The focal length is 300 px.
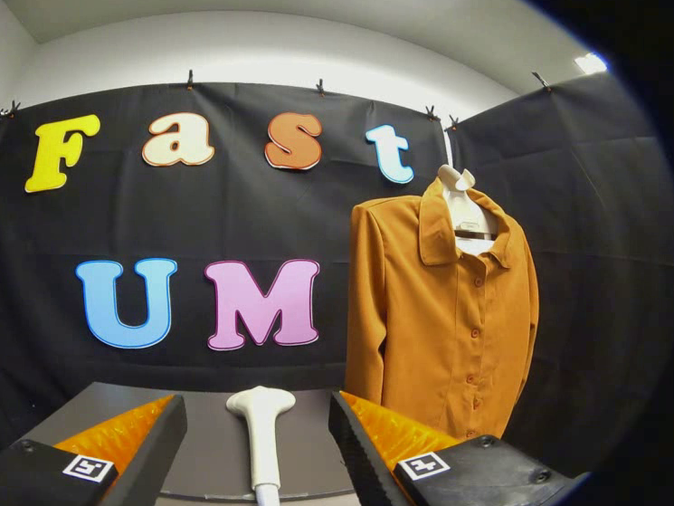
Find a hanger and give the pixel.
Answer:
(460, 198)

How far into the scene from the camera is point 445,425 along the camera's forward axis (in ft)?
1.374

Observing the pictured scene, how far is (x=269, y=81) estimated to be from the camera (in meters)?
0.996

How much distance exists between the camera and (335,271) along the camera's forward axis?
3.303 ft

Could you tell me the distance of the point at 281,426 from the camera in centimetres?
38.9

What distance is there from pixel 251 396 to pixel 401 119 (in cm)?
137.4

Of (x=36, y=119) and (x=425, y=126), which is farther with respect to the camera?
(x=425, y=126)

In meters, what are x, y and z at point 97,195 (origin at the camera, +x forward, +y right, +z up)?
(0.684, -0.723, 0.228)

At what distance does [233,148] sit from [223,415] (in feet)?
2.903

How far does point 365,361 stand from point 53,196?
1.034 m

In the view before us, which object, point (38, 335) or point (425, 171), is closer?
point (38, 335)

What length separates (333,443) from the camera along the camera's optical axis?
13.79 inches

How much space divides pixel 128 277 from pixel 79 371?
428 millimetres

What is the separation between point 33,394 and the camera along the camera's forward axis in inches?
19.51

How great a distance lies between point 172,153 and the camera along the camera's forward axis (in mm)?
801

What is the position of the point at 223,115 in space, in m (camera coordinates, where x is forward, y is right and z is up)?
(0.885, -0.363, 0.568)

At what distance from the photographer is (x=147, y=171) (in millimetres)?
762

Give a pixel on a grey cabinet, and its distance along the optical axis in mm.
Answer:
(217,452), 296 mm
